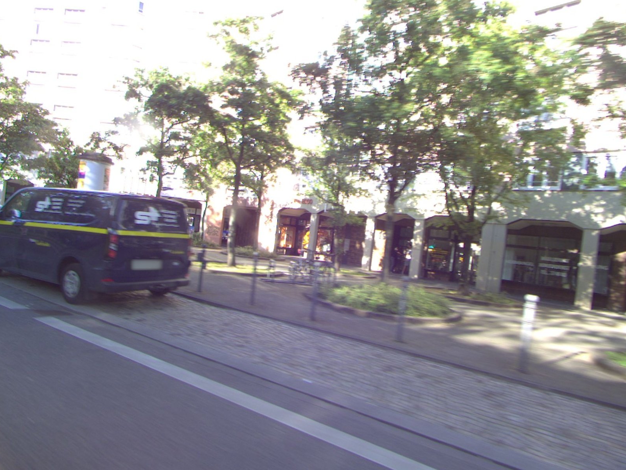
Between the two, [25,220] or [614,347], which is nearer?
[25,220]

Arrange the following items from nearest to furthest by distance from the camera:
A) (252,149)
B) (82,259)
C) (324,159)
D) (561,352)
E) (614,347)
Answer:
(82,259) → (561,352) → (614,347) → (324,159) → (252,149)

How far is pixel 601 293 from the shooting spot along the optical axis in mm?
17785

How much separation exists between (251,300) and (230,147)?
8.97 m

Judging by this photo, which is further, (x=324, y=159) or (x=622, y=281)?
(x=622, y=281)

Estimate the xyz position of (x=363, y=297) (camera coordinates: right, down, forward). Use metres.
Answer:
(1.13, 1.35, 8.72)

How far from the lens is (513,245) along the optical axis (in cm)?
2010

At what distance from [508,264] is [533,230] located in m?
2.15

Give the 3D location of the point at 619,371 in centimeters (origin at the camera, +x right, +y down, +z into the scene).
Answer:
(463, 199, 583)

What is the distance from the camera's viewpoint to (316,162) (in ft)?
35.3

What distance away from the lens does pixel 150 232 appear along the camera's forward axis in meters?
6.72

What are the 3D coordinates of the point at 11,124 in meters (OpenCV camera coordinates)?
(-15.61, -5.48, 20.03)

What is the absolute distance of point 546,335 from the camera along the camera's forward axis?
8666 millimetres

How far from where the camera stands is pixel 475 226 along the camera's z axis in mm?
13838

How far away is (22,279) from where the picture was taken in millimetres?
8218

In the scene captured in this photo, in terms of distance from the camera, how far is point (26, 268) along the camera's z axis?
23.7 ft

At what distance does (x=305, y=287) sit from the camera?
11.9 metres

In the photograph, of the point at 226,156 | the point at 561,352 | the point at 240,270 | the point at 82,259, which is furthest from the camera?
the point at 226,156

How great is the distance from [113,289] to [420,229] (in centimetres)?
1735

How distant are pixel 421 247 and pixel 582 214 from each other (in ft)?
23.9

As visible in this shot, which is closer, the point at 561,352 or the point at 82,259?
the point at 82,259

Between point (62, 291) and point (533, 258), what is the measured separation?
25.1 meters

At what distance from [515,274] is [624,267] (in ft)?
15.6
